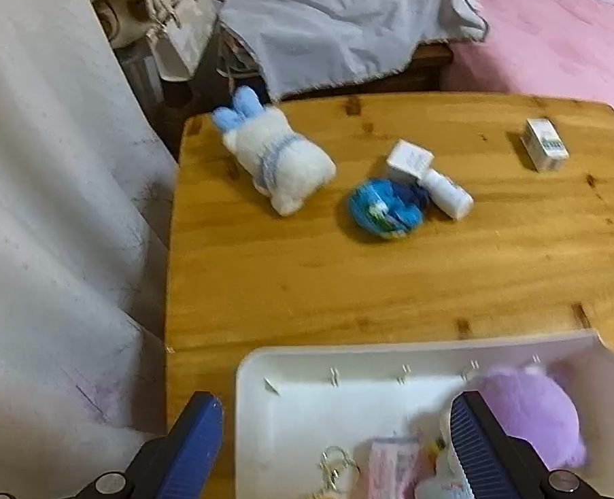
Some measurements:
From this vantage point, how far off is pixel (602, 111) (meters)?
That's 0.493 m.

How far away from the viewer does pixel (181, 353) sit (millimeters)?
Roughly 345 mm from the viewpoint.

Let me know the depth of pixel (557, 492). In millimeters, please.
The camera is 62 mm from pixel (557, 492).

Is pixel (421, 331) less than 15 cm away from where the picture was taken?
no

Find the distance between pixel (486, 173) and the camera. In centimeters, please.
Estimated at 44.0 cm.

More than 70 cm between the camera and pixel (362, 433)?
no

